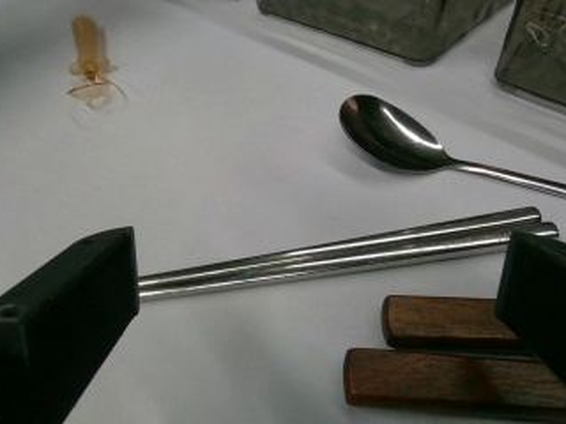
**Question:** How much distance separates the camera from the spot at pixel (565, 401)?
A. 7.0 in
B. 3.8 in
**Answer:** B. 3.8 in

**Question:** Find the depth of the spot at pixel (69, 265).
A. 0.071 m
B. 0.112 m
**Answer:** A. 0.071 m

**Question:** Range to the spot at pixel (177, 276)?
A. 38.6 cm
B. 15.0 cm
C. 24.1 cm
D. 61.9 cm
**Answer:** B. 15.0 cm

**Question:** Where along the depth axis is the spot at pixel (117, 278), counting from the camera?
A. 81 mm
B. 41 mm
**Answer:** A. 81 mm

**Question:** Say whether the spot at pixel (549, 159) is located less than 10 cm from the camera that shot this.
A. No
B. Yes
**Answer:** A. No

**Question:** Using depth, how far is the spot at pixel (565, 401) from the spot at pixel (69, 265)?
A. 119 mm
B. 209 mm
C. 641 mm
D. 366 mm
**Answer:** A. 119 mm

